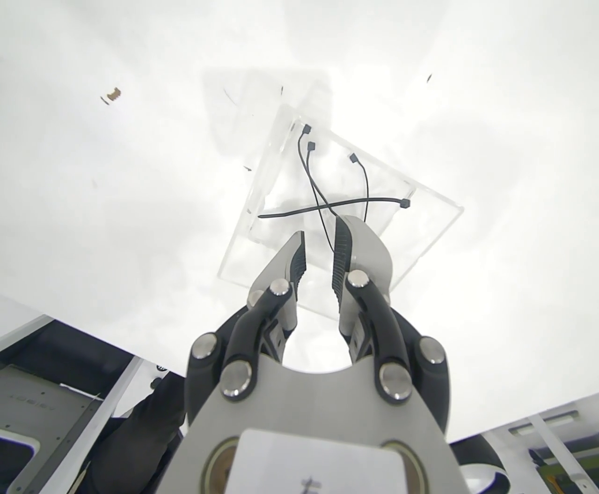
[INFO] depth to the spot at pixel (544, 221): 14.5 cm
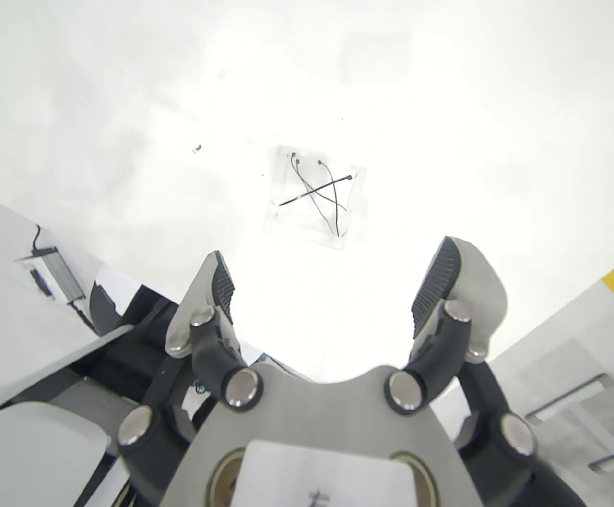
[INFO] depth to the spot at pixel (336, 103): 23.1 cm
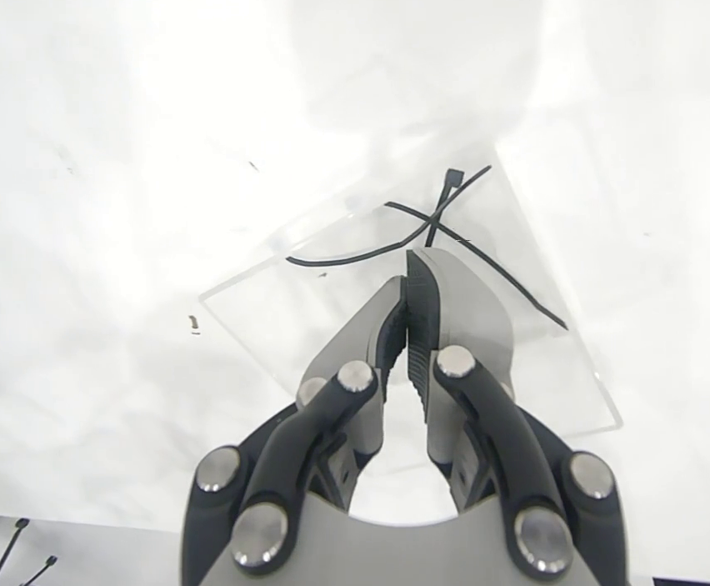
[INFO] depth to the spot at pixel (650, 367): 13.5 cm
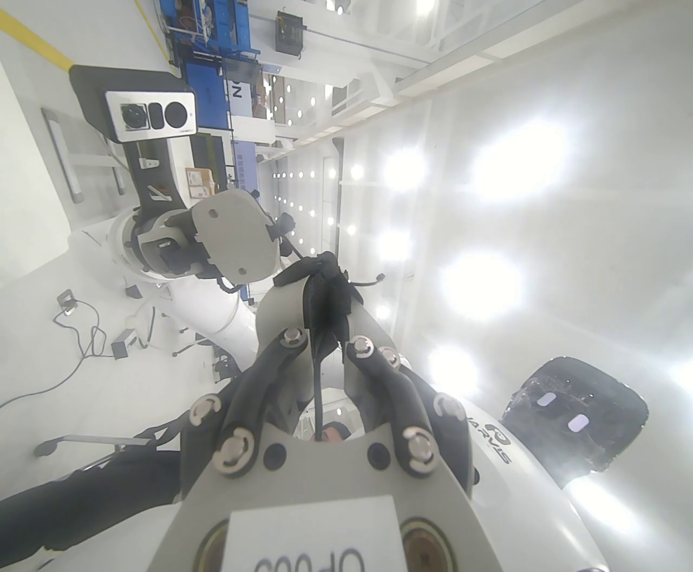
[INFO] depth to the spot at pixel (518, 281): 338.9 cm
